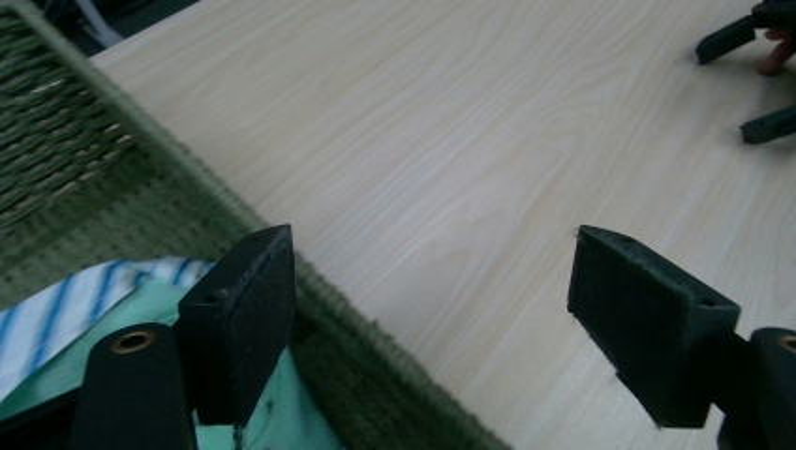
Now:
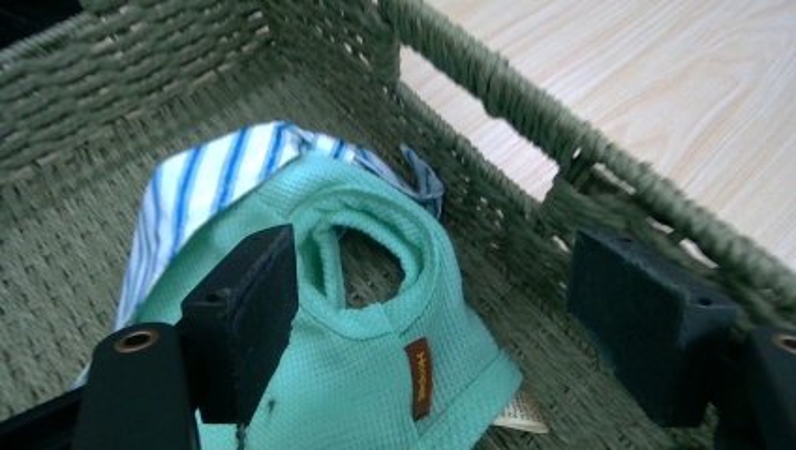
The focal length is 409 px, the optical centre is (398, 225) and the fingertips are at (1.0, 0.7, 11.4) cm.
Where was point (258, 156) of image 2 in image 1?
[82, 304]
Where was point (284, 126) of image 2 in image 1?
[117, 264]
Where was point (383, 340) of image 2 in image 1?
out of view
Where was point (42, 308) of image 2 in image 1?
out of view
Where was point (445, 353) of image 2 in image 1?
out of view
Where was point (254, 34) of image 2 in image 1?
[115, 143]
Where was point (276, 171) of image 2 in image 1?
[105, 313]
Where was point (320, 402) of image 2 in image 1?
out of view
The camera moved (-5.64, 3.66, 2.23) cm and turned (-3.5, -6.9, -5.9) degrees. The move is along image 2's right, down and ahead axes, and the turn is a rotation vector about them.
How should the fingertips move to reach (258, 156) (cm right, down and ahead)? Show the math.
Same point in image 1: (82, 304)
Lens distortion: small
Corrected for the turn = (82, 304) rotated by (3.5, 6.9, 5.9) degrees = (152, 246)
Parallax in x = 152 - 258 = -106 px
Pixels from centre = 152 - 398 = -246 px
Depth = (focal length * move right - pixels from centre * move ahead) / parallax = (409 * (-5.64) - (-246) * 2.23) / (-106) = (-2306.76 - (-548.58)) / (-106) = -1758.18 / (-106) = 16.6 cm
Right of the camera = (x - centre x) * depth / focal length = (258 - 398) * 16.6 / 409 = -5.7 cm
Down from the camera = (y - centre y) * depth / focal length = (156 - 225) * 16.6 / 409 = -2.8 cm
From the fingertips = (right, down, depth) - fingertips = (-5.7, -2.8, 16.6) - (1.0, 0.7, 11.4) = (-6.7, -3.5, 5.2) cm
Would the fingertips close on that exact spot? no
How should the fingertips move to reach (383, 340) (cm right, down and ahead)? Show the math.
Same point in image 1: out of view, so can't triangulate
Estimated depth ≈ 17.5 cm
Right of the camera = (x - centre x) * depth / focal length = (383 - 398) * 17.5 / 409 = -0.6 cm
Down from the camera = (y - centre y) * depth / focal length = (340 - 225) * 17.5 / 409 = 4.9 cm
From the fingertips = (right, down, depth) - fingertips = (-0.6, 4.9, 17.5) - (1.0, 0.7, 11.4) = (-1.6, 4.2, 6.1) cm
Would the fingertips close on that exact spot? no
